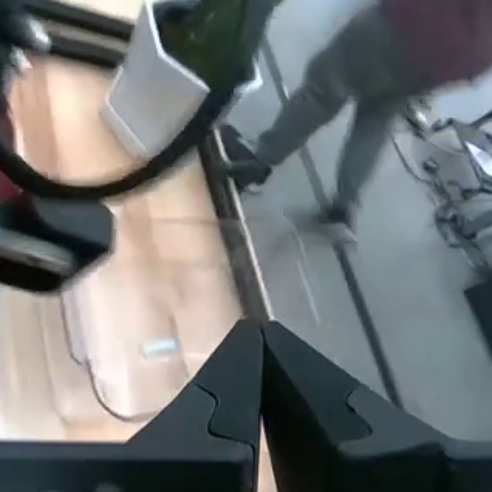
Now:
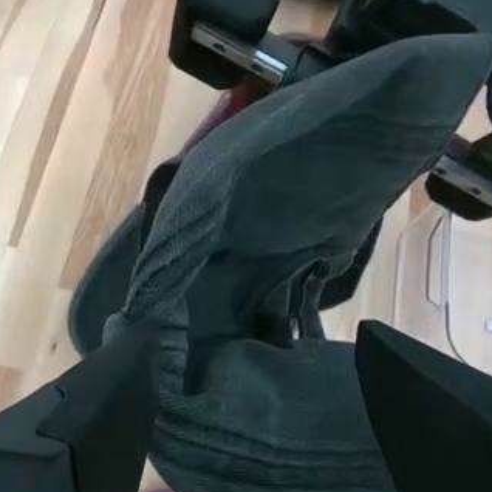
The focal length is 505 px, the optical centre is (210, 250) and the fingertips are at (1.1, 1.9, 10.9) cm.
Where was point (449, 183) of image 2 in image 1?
[0, 256]
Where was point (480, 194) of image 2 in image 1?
[39, 261]
